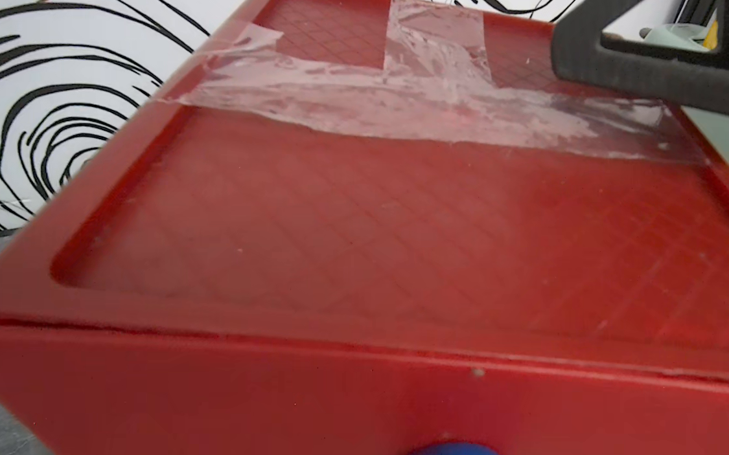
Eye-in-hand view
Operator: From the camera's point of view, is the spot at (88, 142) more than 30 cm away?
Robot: Yes
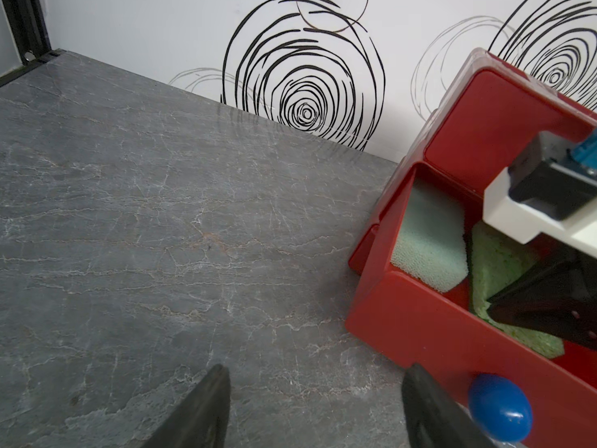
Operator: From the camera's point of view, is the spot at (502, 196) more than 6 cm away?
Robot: Yes
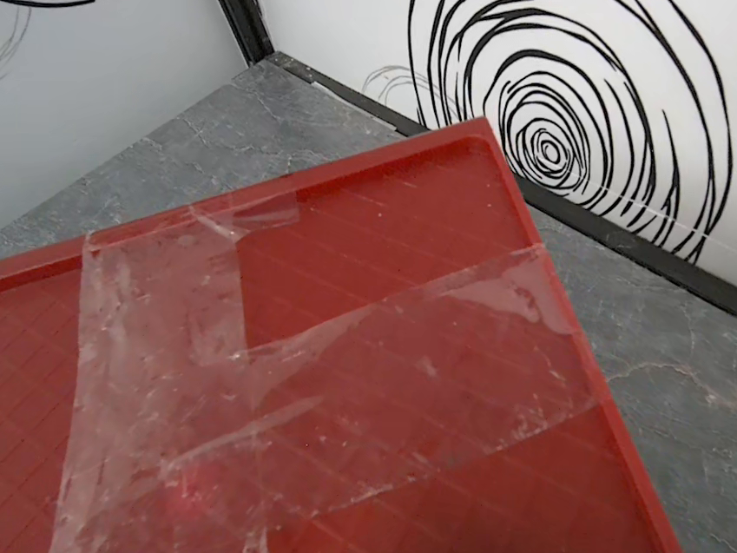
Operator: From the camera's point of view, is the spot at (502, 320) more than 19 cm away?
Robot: No
